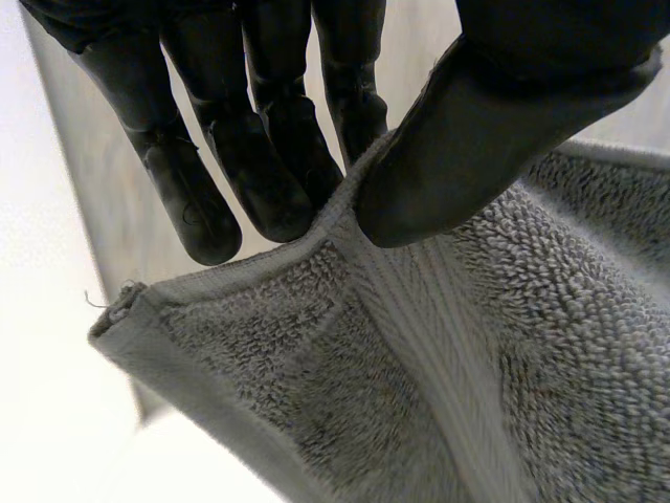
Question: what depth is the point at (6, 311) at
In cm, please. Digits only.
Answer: 48.2

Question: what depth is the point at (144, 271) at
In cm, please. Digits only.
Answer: 65.9

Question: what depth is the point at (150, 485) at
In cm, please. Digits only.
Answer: 49.9

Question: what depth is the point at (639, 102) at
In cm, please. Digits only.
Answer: 74.4

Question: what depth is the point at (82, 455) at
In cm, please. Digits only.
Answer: 53.8

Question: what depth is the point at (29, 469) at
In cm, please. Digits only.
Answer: 46.6

